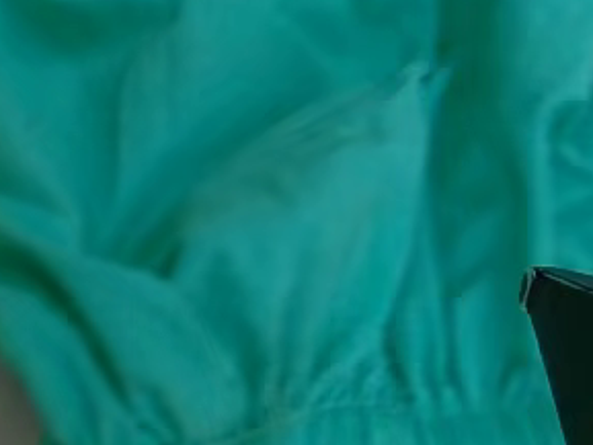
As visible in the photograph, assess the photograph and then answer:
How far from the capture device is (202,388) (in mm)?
138

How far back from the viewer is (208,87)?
8.30 inches

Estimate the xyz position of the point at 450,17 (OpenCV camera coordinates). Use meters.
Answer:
(0.049, -0.066, 0.269)

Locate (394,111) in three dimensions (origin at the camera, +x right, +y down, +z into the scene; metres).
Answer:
(0.024, -0.027, 0.205)

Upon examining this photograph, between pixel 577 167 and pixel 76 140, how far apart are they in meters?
0.157

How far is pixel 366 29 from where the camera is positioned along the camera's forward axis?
0.260m

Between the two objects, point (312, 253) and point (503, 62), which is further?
point (503, 62)

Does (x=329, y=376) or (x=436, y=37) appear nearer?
(x=329, y=376)

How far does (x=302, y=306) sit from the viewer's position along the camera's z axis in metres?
0.163

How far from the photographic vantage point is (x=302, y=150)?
188 mm

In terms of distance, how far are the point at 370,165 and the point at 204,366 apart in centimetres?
6.8

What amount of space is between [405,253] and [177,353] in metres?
0.076

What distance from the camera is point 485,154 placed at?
0.792 ft

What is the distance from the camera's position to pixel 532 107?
247mm

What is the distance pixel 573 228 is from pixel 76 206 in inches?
6.15

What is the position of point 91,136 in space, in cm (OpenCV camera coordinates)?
(-5.1, -2.2, 19.7)

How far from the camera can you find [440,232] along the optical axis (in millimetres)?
229

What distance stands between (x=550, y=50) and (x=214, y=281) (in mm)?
153

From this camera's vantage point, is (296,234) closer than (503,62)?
Yes

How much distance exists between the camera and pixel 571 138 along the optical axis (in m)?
0.270

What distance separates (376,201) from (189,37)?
0.231 feet
